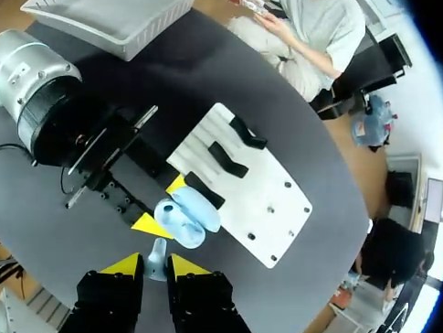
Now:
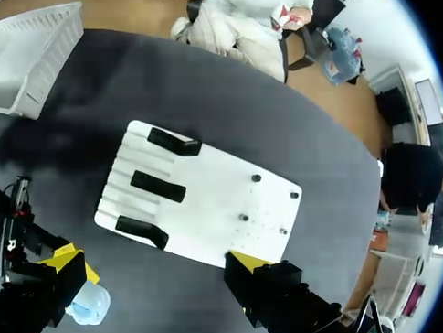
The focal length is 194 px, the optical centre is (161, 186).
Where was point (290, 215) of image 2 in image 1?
[299, 223]
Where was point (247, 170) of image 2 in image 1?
[284, 176]
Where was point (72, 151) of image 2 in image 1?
[157, 103]
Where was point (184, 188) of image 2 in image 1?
[246, 169]
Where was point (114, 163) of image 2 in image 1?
[194, 128]
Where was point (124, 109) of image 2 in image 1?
[212, 90]
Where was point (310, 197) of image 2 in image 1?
[316, 217]
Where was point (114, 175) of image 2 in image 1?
[192, 137]
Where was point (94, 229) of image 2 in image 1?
hidden
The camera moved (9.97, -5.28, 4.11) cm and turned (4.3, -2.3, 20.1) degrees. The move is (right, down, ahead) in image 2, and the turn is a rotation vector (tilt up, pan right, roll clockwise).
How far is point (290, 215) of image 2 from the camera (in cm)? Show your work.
Match in image 1: (299, 223)
Lens distortion: too large to triangulate
Estimated depth ≈ 26.3 cm
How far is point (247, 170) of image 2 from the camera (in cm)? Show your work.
Match in image 1: (284, 176)
Lens distortion: too large to triangulate
Estimated depth ≈ 26.6 cm
